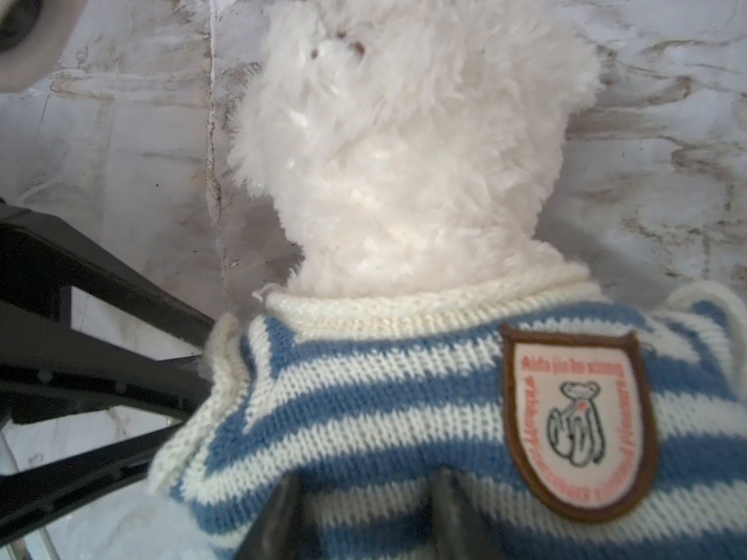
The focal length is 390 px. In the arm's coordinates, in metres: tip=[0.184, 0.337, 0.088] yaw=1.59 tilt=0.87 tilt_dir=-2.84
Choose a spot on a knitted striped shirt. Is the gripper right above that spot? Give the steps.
Knitted striped shirt: pixel (357, 396)
Where the gripper would land: (361, 491)
Offset right in the image ≈ 0.002 m
Offset up in the image ≈ 0.020 m
Image right, in the arm's axes = (cos(yaw), sin(yaw)) = (cos(1.59), sin(1.59)) = (-0.019, 1.000)
Image up, in the arm's axes = (-sin(yaw), cos(yaw)) = (-1.000, -0.019)
Move = offset right × image right + offset up × image up = 0.002 × (-0.019, 1.000) + 0.020 × (-1.000, -0.019) = (-0.020, 0.002) m
Target = tip + move = (0.184, 0.337) + (-0.020, 0.002) = (0.164, 0.339) m
Distance to move = √((-0.020)² + 0.002²) = 0.02010 m
Lined up (within 0.02 m)? 0.02010 ≥ 0.02, so no
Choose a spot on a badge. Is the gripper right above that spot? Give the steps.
Badge: pixel (579, 418)
Where the gripper would land: (361, 491)
Offset right in the image ≈ 0.050 m
Offset up in the image ≈ 0.015 m
Image right, in the arm's axes = (cos(yaw), sin(yaw)) = (cos(1.59), sin(1.59)) = (-0.019, 1.000)
Image up, in the arm's axes = (-sin(yaw), cos(yaw)) = (-1.000, -0.019)
Move = offset right × image right + offset up × image up = 0.050 × (-0.019, 1.000) + 0.015 × (-1.000, -0.019) = (-0.016, 0.050) m
Target = tip + move = (0.184, 0.337) + (-0.016, 0.050) = (0.168, 0.387) m
Distance to move = √((-0.016)² + 0.050²) = 0.052 m
Lined up (within 0.02 m)? 0.052 ≥ 0.02, so no
